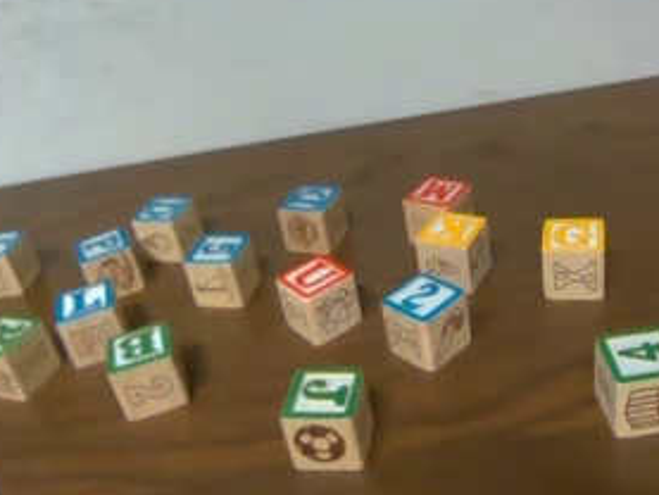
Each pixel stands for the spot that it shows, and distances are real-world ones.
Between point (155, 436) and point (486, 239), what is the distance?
194mm

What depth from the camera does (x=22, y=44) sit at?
23.18 inches

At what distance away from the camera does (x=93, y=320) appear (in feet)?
1.326

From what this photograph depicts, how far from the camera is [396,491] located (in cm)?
30.7

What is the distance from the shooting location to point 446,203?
1.414 ft

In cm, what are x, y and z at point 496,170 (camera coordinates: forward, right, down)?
(51.9, 11.4, -5.3)

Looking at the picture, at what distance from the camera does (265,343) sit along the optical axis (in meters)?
0.405

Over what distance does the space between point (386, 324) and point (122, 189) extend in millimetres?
310

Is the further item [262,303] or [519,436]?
[262,303]

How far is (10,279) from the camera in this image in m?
0.484

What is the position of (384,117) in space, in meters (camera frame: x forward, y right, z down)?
(0.620, 0.045, -0.104)

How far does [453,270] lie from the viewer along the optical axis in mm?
402

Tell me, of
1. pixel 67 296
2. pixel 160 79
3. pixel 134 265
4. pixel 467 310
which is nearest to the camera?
pixel 467 310

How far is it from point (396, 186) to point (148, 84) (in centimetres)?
21.9

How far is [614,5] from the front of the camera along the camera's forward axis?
571mm

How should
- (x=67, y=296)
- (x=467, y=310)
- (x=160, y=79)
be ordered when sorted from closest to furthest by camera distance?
(x=467, y=310) → (x=67, y=296) → (x=160, y=79)

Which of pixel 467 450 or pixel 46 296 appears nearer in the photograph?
pixel 467 450

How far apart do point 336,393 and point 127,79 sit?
1.239ft

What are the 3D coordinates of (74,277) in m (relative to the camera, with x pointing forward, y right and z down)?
(0.500, -0.161, 0.019)

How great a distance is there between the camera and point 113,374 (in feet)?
1.176

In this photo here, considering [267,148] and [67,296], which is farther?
[267,148]

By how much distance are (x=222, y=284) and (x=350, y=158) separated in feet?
0.606

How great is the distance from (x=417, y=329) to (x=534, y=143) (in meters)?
0.243
